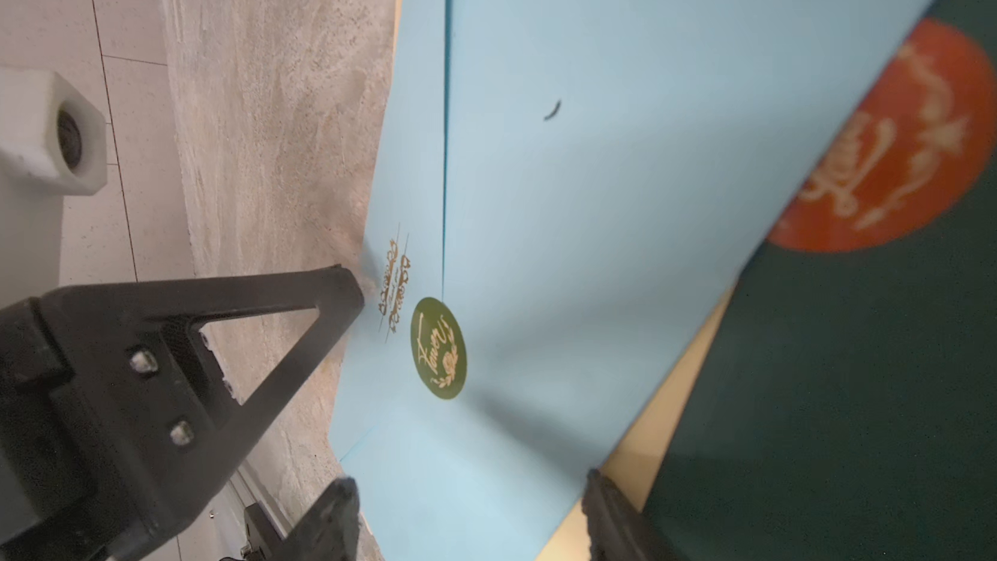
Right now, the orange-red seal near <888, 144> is 96 mm from the gripper tips.
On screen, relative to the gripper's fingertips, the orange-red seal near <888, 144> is higher.
